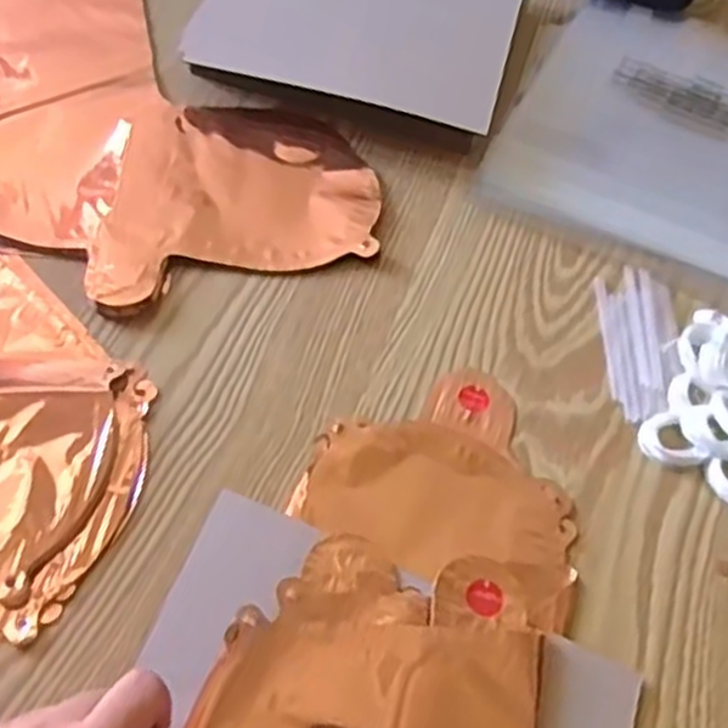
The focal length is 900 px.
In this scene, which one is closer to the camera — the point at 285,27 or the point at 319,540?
the point at 319,540

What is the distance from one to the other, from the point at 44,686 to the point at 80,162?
29.8 cm

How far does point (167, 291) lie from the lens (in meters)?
0.48

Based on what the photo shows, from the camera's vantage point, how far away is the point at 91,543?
15.69 inches

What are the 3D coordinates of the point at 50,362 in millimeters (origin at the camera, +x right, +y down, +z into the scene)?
(-158, 0, 437)

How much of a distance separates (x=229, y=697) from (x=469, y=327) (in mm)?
230

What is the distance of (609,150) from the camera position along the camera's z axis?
22.92 inches

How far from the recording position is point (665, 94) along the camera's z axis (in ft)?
2.02

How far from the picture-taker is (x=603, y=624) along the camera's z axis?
0.42m

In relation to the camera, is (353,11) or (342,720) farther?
(353,11)

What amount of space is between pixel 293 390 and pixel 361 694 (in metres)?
0.15

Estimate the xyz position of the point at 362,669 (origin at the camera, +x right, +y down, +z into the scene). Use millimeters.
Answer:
(-3, 123, 383)

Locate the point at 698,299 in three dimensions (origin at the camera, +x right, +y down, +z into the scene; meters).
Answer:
(0.182, -0.038, 0.529)

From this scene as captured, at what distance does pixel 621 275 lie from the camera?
1.748ft

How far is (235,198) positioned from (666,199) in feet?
0.86

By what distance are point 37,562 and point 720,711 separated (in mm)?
292

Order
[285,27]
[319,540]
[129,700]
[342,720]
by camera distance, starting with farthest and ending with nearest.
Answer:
[285,27] > [319,540] > [342,720] > [129,700]

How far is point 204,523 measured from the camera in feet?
1.35

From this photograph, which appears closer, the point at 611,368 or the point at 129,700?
the point at 129,700

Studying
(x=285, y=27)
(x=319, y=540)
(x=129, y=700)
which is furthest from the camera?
(x=285, y=27)

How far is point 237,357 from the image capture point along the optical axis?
468mm

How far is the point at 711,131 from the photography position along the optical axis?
1.977 ft

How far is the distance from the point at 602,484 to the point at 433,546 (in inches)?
3.62
